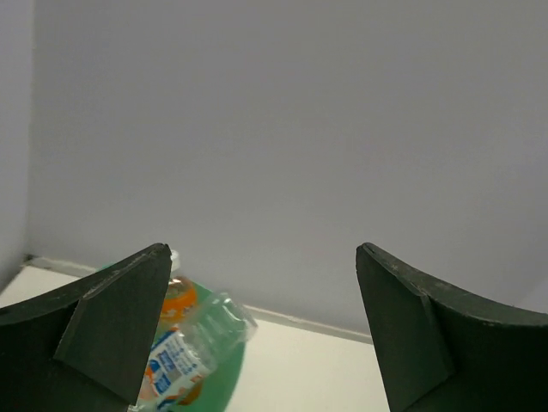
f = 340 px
Find the distance between the point at 222,378 and the camera. Answer in a sentence.
Seen from the camera, the point at 222,378 lies at a depth of 40.5 centimeters.
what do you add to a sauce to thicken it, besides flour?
Cornstarch mixed with cold water
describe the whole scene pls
Two dark gripper fingers reach in from the bottom corners over a white surface with plain gray walls behind it. Near the left finger there's a clear plastic item with a blue-and-white label, along with something orange, on a round green shape. The rest of the surface looks empty.
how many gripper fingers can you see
Two
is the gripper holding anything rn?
Nothing is visible between the fingers, though the left one overlaps the items behind it in view.
Could you tell me how far apart the point at 222,378 and the blue-and-white label at 183,348 really are? Answer in a sentence.
The Euclidean distance from the point at 222,378 to the blue-and-white label at 183,348 measures 7.8 centimeters.
